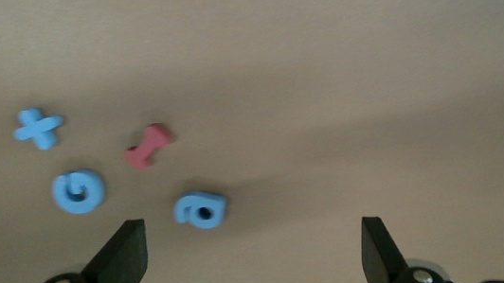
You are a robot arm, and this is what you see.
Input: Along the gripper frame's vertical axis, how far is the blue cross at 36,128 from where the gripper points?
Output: up by 2.5 cm
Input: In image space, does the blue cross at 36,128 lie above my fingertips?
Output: yes
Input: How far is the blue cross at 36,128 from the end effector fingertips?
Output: 17.8 cm
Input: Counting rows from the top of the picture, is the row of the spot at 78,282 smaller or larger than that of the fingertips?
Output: larger
